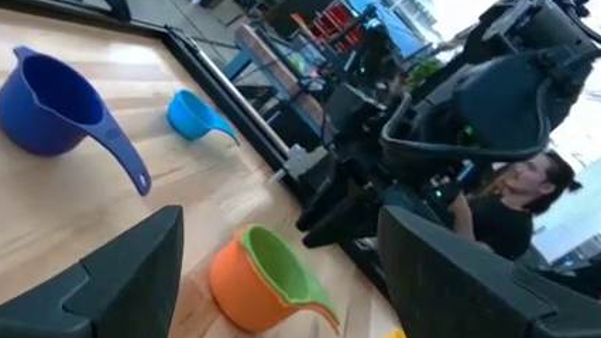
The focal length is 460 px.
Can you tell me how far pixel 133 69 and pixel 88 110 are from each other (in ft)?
0.81

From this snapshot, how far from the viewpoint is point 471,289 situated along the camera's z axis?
0.245 feet

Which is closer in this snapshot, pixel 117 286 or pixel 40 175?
pixel 117 286

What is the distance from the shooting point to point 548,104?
31.2 cm

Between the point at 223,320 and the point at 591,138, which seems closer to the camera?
the point at 223,320

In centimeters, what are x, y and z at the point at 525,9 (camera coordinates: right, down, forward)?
(17.6, -12.7, 37.7)

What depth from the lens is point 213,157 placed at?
0.60 metres

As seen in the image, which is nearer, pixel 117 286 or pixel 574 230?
pixel 117 286

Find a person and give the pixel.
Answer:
[511,196]

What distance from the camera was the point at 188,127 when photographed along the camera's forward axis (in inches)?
22.09

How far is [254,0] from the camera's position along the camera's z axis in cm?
484.2

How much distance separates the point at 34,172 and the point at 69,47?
229 mm

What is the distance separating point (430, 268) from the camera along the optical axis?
0.09 meters

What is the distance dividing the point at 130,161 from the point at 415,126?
232mm

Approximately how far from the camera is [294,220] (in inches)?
26.94

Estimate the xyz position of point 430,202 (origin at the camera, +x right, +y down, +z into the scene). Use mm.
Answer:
(97, 25, 361)

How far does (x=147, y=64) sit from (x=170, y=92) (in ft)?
0.18

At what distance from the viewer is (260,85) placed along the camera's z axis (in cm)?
203.7
